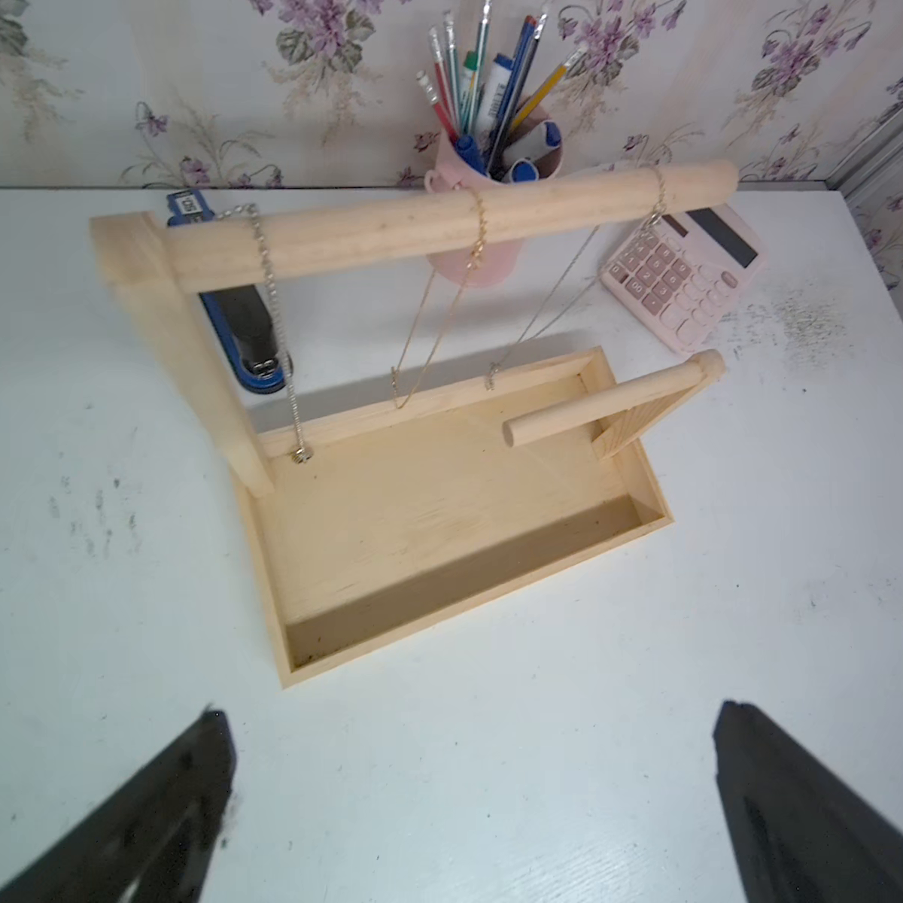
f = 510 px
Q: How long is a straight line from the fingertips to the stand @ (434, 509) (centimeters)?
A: 29.7
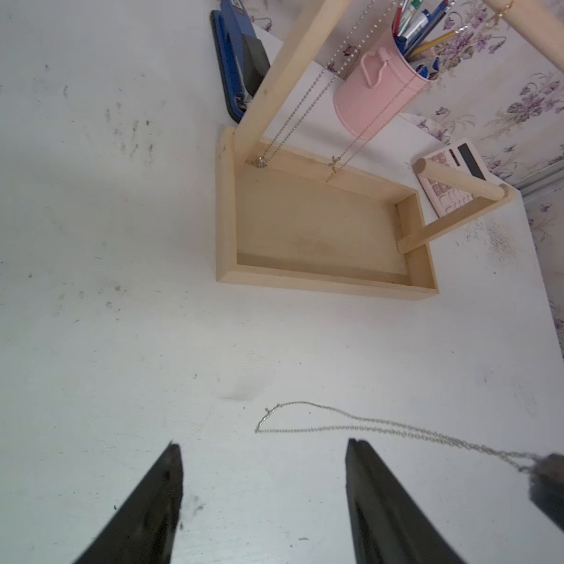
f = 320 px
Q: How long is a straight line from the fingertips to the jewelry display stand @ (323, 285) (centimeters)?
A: 26.7
